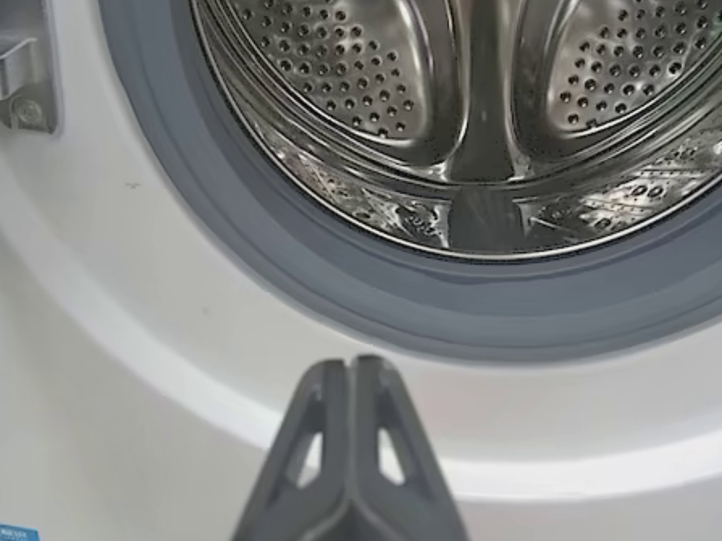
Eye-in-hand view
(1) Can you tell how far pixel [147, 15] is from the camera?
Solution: about 333 mm
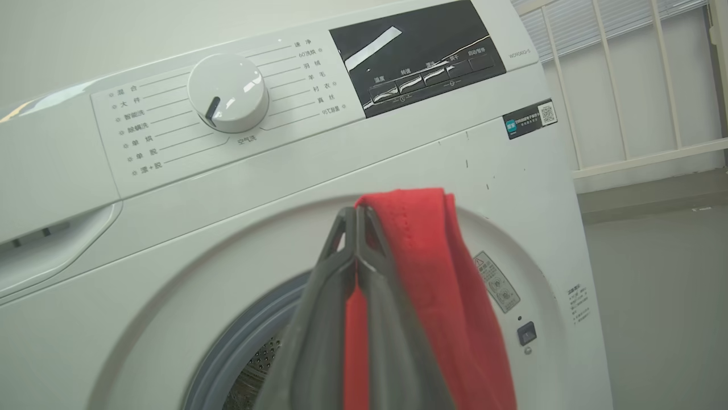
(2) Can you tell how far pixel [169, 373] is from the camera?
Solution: about 234 mm
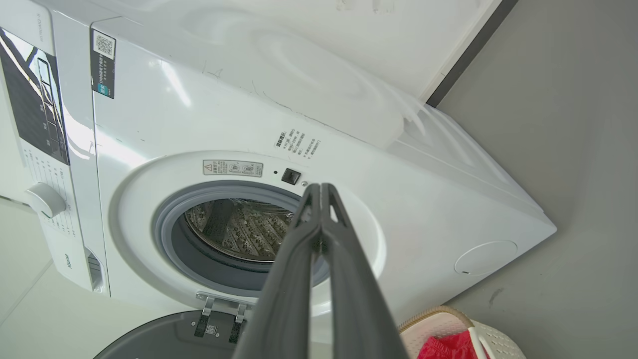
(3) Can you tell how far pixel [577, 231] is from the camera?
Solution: about 400 mm
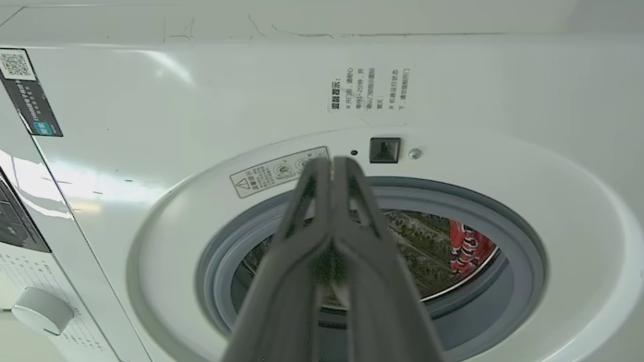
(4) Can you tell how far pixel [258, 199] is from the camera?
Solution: about 373 mm
